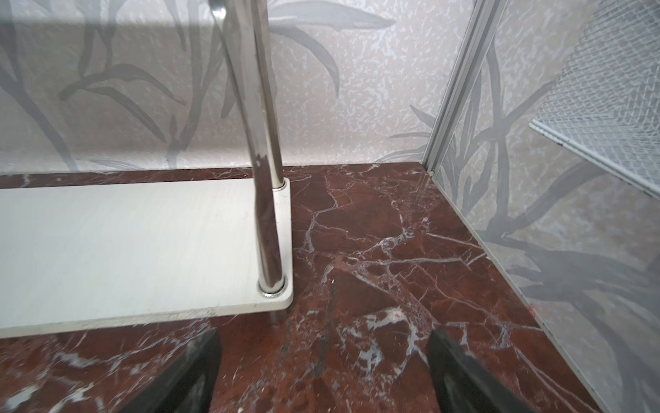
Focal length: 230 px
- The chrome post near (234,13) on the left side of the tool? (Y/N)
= Y.
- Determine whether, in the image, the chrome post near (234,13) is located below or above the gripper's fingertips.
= Above.
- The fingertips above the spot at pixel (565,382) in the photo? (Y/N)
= Y.
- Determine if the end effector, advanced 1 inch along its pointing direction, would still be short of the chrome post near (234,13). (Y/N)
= Y.
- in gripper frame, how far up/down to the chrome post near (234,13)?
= Up 0.112 m.
